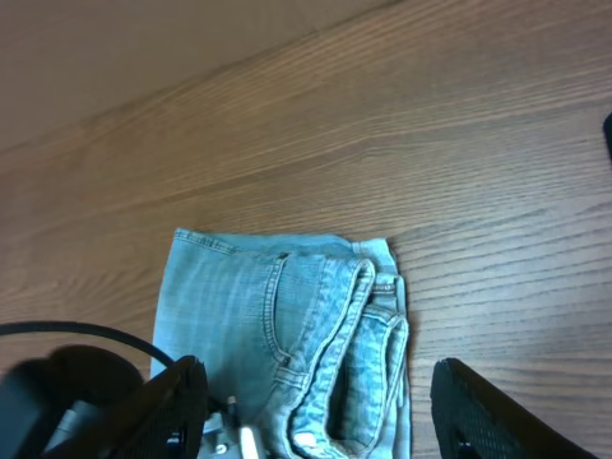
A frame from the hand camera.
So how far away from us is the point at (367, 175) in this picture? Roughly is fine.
425 mm.
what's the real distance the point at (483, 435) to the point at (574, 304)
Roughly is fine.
317 mm.
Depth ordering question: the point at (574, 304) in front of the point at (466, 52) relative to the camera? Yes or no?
Yes.
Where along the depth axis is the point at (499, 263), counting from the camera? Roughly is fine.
352 mm.
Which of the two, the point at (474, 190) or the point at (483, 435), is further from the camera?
The point at (474, 190).
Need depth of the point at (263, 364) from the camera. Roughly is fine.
384 mm.
